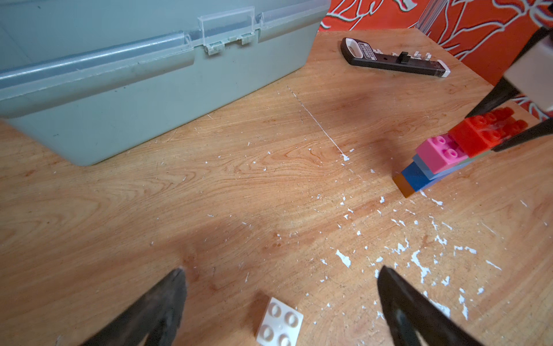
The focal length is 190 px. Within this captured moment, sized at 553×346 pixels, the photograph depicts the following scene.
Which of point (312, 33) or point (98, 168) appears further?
point (312, 33)

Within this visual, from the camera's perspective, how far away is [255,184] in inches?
10.09

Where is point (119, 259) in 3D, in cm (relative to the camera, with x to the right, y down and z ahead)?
(-15.7, 8.5, 19.0)

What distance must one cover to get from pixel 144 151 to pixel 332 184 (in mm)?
258

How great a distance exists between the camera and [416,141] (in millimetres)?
352

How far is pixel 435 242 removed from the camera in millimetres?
253

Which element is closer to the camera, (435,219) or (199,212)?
(199,212)

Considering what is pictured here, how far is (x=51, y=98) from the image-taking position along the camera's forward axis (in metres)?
0.155

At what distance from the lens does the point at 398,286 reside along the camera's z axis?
79 mm

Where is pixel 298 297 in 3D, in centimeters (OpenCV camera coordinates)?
(1.9, 12.3, 19.6)

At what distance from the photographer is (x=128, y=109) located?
20.8 cm

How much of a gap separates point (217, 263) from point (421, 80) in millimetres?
574

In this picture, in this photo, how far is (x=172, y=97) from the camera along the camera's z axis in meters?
0.234

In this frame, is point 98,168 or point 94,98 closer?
point 94,98

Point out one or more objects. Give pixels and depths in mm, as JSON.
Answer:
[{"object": "small white square studded brick", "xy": [279, 321], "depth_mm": 167}]

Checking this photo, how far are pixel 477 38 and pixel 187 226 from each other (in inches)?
35.27

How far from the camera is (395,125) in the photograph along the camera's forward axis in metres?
0.366

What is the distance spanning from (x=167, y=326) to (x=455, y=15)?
0.956 m
